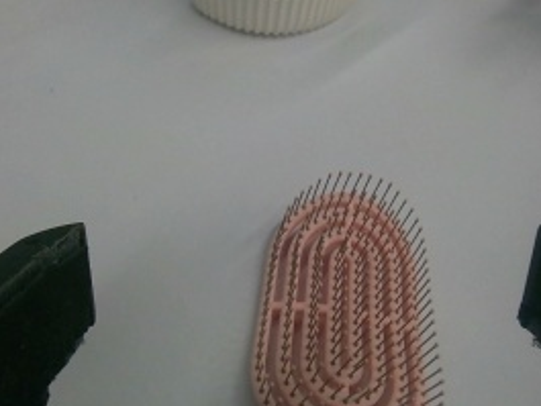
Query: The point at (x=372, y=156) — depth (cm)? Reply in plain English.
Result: The estimated depth of the point at (x=372, y=156) from the camera is 27.2 centimeters.
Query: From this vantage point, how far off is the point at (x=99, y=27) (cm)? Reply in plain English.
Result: The distance between the lens and the point at (x=99, y=27) is 32.1 centimeters.
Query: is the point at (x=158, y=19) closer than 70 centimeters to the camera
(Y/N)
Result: Y
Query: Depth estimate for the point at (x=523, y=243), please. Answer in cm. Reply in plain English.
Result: The z-distance from the camera to the point at (x=523, y=243) is 24.3 centimeters.
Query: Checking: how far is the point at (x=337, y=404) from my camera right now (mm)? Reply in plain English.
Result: The point at (x=337, y=404) is at a depth of 169 millimeters.
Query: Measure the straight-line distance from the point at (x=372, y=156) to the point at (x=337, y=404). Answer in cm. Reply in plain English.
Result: The Euclidean distance from the point at (x=372, y=156) to the point at (x=337, y=404) measures 15.2 centimeters.
